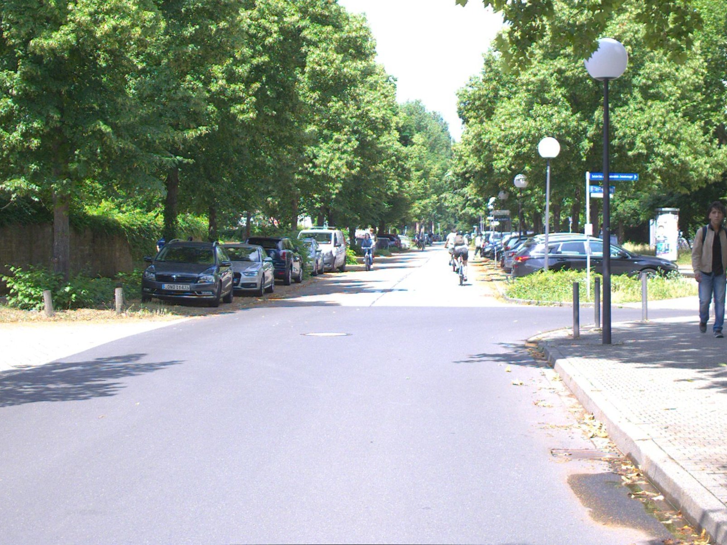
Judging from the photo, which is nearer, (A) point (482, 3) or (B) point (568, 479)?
(B) point (568, 479)

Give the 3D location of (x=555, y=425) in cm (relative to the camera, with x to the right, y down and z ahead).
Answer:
(160, 127, 1303)

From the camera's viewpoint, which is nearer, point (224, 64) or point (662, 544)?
point (662, 544)

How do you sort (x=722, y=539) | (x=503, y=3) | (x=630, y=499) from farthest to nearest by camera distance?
(x=503, y=3) > (x=630, y=499) > (x=722, y=539)

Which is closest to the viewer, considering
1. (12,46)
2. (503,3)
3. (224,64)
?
(503,3)

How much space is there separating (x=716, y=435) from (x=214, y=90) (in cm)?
2752

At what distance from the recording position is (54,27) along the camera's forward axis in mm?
28418

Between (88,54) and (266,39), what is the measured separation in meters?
9.82

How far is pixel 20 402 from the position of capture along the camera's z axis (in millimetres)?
14931

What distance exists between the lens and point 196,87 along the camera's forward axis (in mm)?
37906

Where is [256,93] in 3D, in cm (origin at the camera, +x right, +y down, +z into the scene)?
(-267, -442, 3871)

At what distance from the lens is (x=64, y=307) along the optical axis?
28.8 metres

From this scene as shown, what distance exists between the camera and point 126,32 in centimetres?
2782

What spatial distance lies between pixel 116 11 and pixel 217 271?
8534mm

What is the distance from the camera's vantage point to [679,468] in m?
9.77

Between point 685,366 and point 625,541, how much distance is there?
30.3 feet

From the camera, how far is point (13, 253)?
39.8m

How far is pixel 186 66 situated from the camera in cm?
3491

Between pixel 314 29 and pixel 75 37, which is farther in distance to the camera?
pixel 314 29

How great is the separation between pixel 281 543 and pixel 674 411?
18.5ft

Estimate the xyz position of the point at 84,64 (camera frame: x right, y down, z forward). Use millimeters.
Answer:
(-6081, -4513, 33873)

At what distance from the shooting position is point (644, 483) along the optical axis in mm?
10046

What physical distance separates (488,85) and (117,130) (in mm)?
23606
